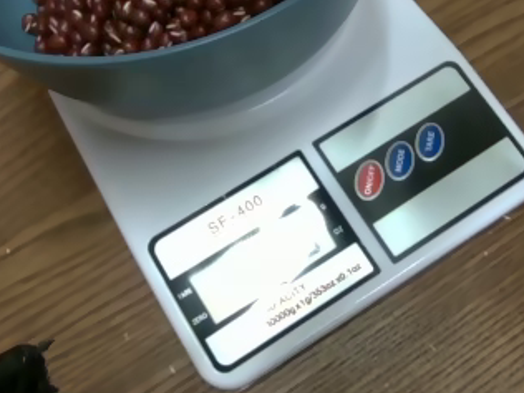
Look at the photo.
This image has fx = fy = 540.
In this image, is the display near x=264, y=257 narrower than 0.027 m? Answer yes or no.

no

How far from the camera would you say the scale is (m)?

0.204 m

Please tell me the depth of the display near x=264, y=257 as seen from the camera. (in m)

0.198 m

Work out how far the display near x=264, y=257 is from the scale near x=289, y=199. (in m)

0.024 m

